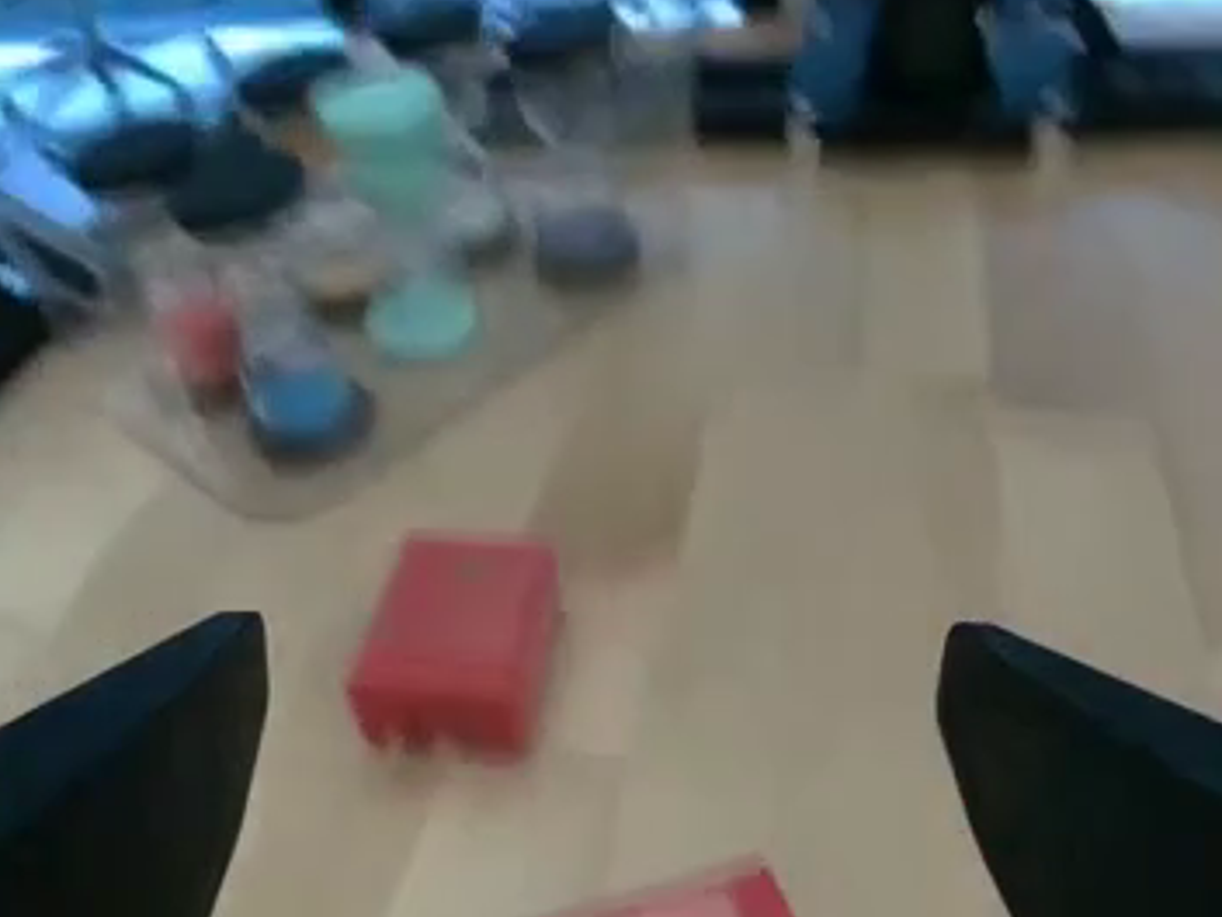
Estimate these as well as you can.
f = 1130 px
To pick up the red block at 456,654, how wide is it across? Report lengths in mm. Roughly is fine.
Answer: 48
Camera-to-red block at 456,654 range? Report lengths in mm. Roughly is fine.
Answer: 289
